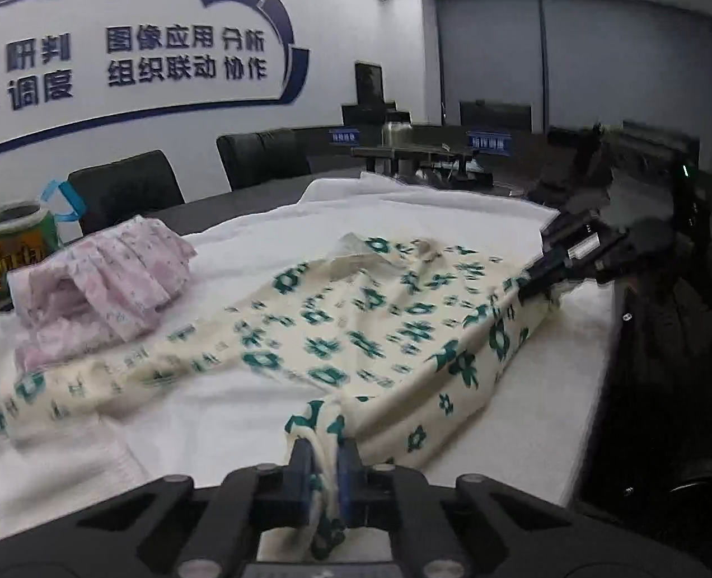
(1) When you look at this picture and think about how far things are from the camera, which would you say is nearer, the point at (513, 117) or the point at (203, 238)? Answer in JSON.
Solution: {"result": "point at (203, 238)"}
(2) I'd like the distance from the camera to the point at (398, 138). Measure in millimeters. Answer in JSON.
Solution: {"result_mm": 1564}
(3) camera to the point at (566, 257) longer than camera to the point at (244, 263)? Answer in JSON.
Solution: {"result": false}
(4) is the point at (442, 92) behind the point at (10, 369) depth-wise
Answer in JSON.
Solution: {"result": true}
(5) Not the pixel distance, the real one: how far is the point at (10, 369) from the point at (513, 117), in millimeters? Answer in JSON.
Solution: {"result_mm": 2864}
